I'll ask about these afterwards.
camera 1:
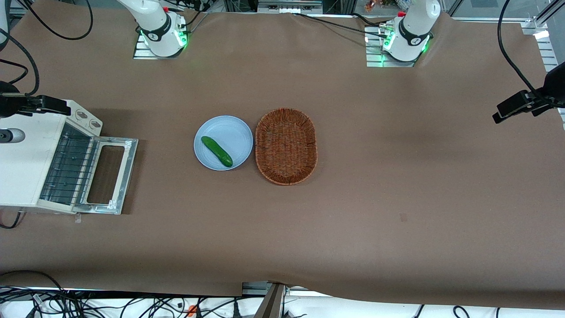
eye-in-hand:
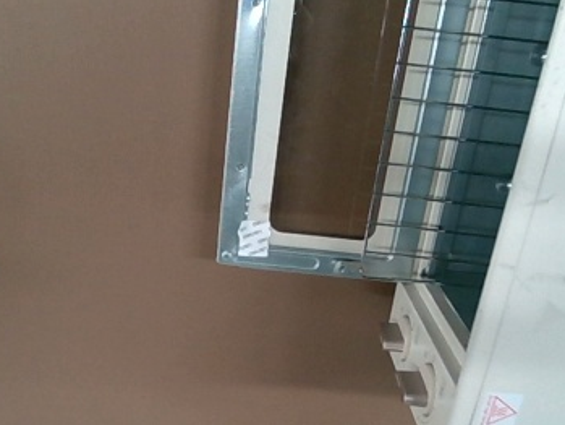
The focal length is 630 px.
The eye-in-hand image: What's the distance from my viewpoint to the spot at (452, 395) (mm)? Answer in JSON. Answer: {"result_mm": 382}
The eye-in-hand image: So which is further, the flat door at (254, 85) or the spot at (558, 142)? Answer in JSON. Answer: {"result": "flat door at (254, 85)"}
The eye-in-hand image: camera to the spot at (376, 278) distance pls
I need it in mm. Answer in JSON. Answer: {"result_mm": 528}
